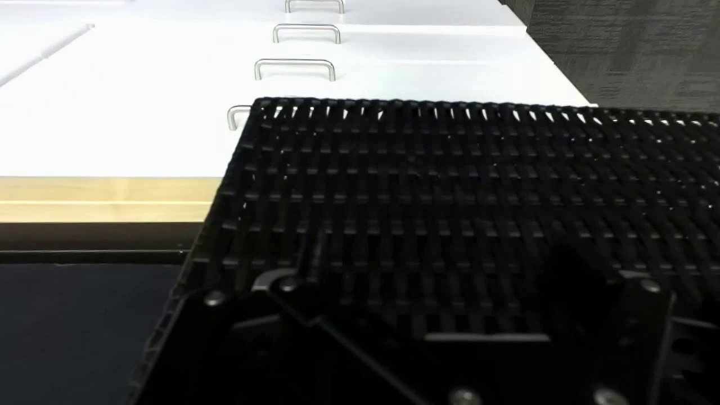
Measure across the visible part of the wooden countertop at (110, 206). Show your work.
Real size ~ 4.1 cm
Edge pixels: (110, 178), (110, 223)
Size in the image = 223 - 178 = 45 px
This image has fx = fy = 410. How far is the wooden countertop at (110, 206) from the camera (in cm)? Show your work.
Depth = focal length * real size / size in the image = 410 * 4.1 / 45 = 37.4 cm
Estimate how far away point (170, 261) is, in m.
0.37
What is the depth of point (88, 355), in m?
0.30
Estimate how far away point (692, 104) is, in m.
1.27
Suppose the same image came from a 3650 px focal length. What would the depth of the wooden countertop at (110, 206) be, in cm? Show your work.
Depth = focal length * real size / size in the image = 3650 * 4.1 / 45 = 332.6 cm
